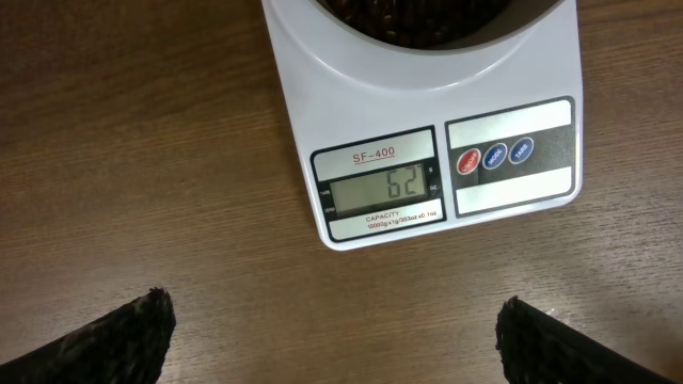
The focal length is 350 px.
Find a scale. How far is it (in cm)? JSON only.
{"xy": [438, 129], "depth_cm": 18.4}
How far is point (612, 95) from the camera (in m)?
0.200
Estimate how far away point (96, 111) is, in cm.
20.8
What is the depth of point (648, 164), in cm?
20.7
